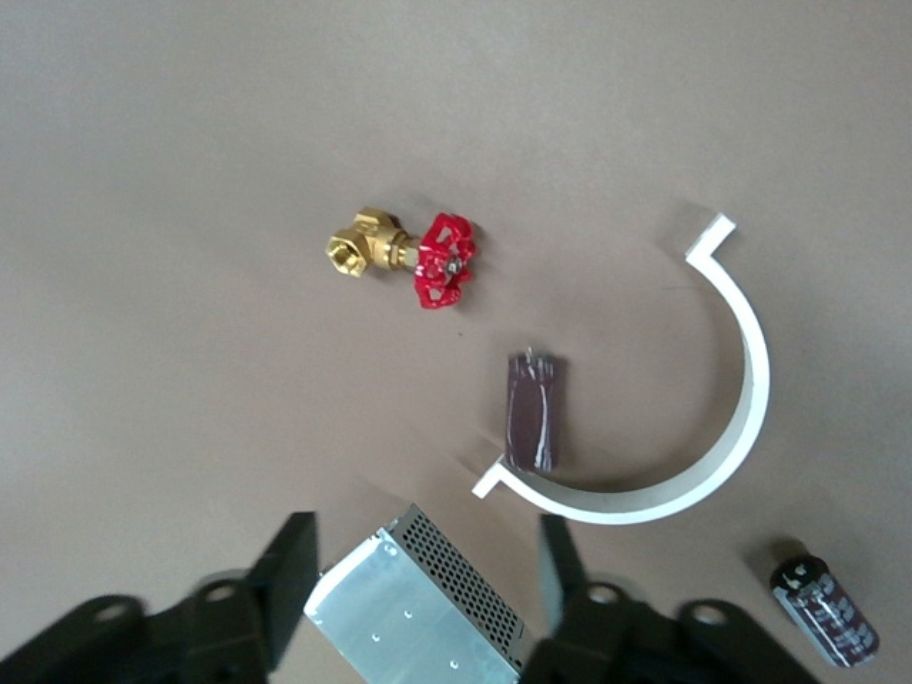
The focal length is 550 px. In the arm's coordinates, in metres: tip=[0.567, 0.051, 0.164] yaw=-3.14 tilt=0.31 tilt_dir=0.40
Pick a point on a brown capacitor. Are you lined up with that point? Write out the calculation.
Brown capacitor: at (535, 412)
Going straight down, the gripper lands at: (520, 405)
Gap right in the image ≈ 0.008 m
Gap up in the image ≈ -0.003 m
Image right, in the arm's axes = (cos(yaw), sin(yaw)) = (cos(-3.14), sin(-3.14)) = (-1.000, -0.002)
Image up, in the arm's axes = (-sin(yaw), cos(yaw)) = (0.002, -1.000)
Move = gap right × image right + gap up × image up = 0.008 × (-1.000, -0.002) + (-0.003) × (0.002, -1.000) = (-0.008, 0.003) m
Goal = tip + move = (0.567, 0.051) + (-0.008, 0.003) = (0.559, 0.054) m
Length of the move = √((-0.008)² + 0.003²) = 0.009 m
Lined up (within 0.02 m)? 0.009 < 0.02, so yes
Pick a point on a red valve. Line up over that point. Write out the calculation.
Red valve: at (435, 261)
Going straight down, the gripper lands at: (520, 405)
Gap right in the image ≈ -0.039 m
Gap up in the image ≈ 0.080 m
Image right, in the arm's axes = (cos(yaw), sin(yaw)) = (cos(-3.14), sin(-3.14)) = (-1.000, -0.002)
Image up, in the arm's axes = (-sin(yaw), cos(yaw)) = (0.002, -1.000)
Move = gap right × image right + gap up × image up = -0.039 × (-1.000, -0.002) + 0.080 × (0.002, -1.000) = (0.039, -0.080) m
Goal = tip + move = (0.567, 0.051) + (0.039, -0.080) = (0.606, -0.029) m
Length of the move = √(0.039² + (-0.080)²) = 0.089 m
Lined up before moving (within 0.02 m)? 0.089 ≥ 0.02, so no
